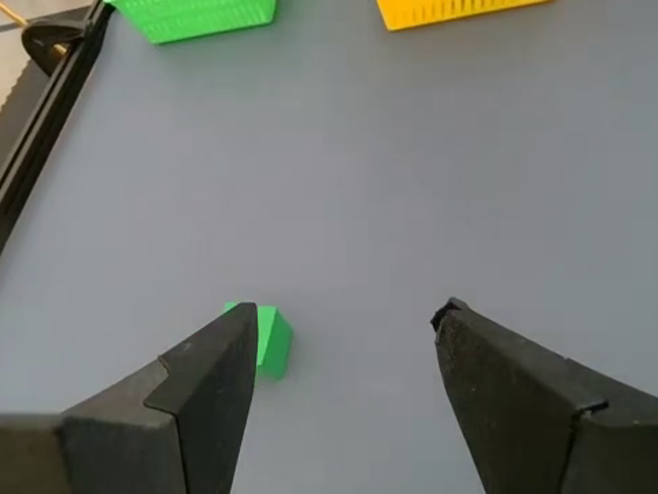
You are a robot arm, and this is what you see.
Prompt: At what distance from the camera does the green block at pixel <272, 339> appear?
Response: approximately 0.218 meters

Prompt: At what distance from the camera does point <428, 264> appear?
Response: approximately 0.247 meters

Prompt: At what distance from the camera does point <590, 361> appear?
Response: approximately 0.205 meters

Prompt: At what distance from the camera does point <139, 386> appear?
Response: approximately 0.064 meters

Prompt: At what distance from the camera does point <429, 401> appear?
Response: approximately 0.211 meters

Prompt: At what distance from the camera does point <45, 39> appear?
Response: approximately 0.435 meters

